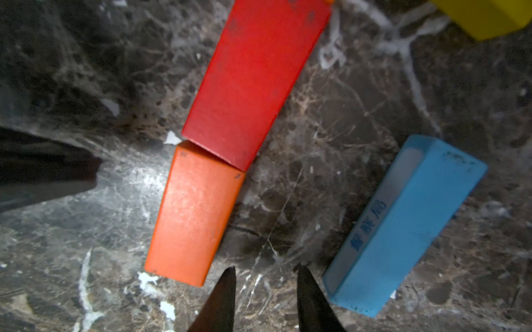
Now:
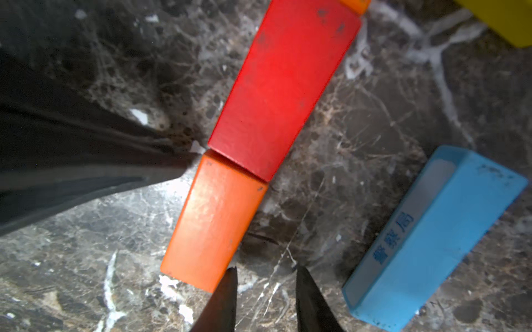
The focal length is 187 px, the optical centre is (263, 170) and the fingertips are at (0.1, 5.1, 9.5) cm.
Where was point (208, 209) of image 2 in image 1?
[187, 201]
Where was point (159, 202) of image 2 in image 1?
[134, 196]
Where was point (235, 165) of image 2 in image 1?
[211, 155]
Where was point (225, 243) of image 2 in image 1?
[207, 237]
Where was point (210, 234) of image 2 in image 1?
[192, 227]
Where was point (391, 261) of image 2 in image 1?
[366, 248]
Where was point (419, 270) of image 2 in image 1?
[392, 255]
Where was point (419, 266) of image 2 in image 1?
[392, 251]
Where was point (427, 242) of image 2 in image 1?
[398, 227]
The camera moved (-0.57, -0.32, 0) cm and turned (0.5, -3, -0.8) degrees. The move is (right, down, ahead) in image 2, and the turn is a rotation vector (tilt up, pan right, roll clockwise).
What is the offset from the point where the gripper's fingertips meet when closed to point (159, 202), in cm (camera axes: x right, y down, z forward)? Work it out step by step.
In image 1: (134, 196)
Lens distortion: small
Corrected for the turn = (134, 196) rotated by (-0.5, 3, 0.8) degrees = (147, 195)
Disparity in x = 147 - 159 = -12 px
Pixels from centre = 147 - 263 = -116 px
Depth = (focal length * move right - pixels from centre * move ahead) / disparity = (187 * (-0.57) - (-116) * 0) / (-12) = (-106.59 - 0) / (-12) = -106.59 / (-12) = 8.9 cm
Right of the camera = (x - centre x) * depth / focal length = (159 - 263) * 8.9 / 187 = -4.9 cm
Down from the camera = (y - centre y) * depth / focal length = (202 - 170) * 8.9 / 187 = 1.5 cm
Offset = (right, down, depth) - fingertips = (-4.9, 1.5, 8.9) - (0.1, 5.1, 9.5) = (-5.0, -3.6, -0.6) cm
Between the fingers? no
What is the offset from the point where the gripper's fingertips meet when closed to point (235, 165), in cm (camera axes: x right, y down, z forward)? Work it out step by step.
In image 1: (211, 155)
Lens distortion: small
Corrected for the turn = (211, 155) rotated by (-0.5, 3, 0.8) degrees = (222, 156)
Disparity in x = 222 - 235 = -13 px
Pixels from centre = 222 - 263 = -41 px
Depth = (focal length * move right - pixels from centre * move ahead) / disparity = (187 * (-0.57) - (-41) * 0) / (-13) = (-106.59 - 0) / (-13) = -106.59 / (-13) = 8.2 cm
Right of the camera = (x - centre x) * depth / focal length = (235 - 263) * 8.2 / 187 = -1.2 cm
Down from the camera = (y - centre y) * depth / focal length = (165 - 170) * 8.2 / 187 = -0.2 cm
Offset = (right, down, depth) - fingertips = (-1.2, -0.2, 8.2) - (0.1, 5.1, 9.5) = (-1.3, -5.3, -1.3) cm
Between the fingers? no
